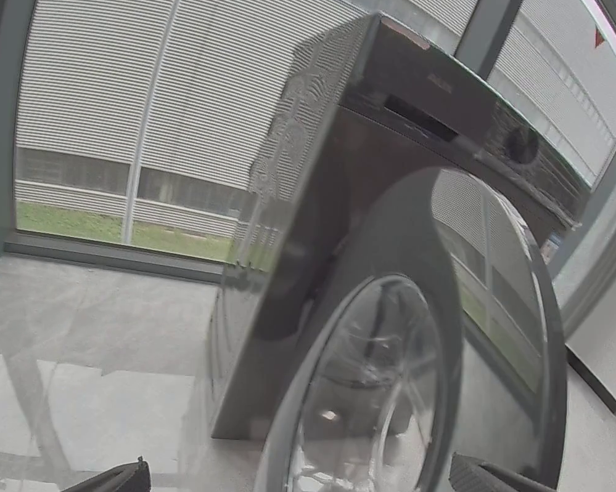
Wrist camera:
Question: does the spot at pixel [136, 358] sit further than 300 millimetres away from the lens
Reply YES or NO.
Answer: YES

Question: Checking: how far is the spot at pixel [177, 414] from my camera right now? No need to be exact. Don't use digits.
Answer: Six hundred sixty millimetres

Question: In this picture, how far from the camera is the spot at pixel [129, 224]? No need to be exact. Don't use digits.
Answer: One thousand ninety-six millimetres

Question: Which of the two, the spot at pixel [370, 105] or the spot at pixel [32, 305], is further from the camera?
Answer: The spot at pixel [32, 305]

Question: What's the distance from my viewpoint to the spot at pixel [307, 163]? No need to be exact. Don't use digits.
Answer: Four hundred ten millimetres

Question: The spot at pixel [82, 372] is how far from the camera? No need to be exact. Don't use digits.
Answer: Six hundred forty-six millimetres

